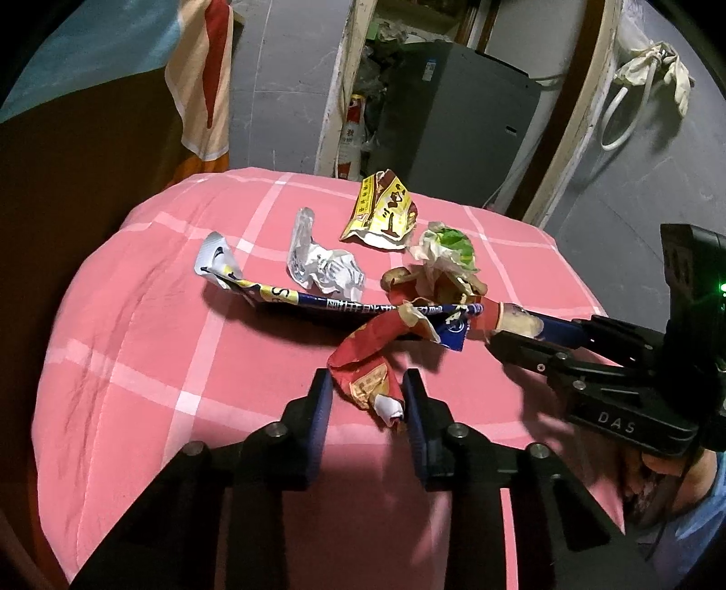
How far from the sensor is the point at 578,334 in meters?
0.152

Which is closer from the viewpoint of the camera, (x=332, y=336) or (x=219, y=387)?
(x=219, y=387)

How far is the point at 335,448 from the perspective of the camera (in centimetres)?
10.2

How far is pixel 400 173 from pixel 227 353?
1.125 metres

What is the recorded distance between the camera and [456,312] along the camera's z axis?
0.406 feet

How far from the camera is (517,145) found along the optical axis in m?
0.942

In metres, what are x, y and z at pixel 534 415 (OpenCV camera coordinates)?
(0.099, 0.064, 0.131)

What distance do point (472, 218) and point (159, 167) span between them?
1.215 ft

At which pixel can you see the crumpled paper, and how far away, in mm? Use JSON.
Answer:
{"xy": [325, 268], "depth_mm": 154}

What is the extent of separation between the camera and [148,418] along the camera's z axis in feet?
0.261

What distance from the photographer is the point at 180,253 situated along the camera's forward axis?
136mm

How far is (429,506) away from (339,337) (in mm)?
92

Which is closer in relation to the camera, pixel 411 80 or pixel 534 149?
pixel 534 149

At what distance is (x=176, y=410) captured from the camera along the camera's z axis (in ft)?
0.289

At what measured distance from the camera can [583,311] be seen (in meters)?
0.210

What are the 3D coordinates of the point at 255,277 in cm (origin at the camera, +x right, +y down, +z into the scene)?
(-6.2, -1.6, 14.9)

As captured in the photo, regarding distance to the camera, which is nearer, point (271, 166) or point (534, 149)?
point (271, 166)

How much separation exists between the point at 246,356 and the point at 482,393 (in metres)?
0.122
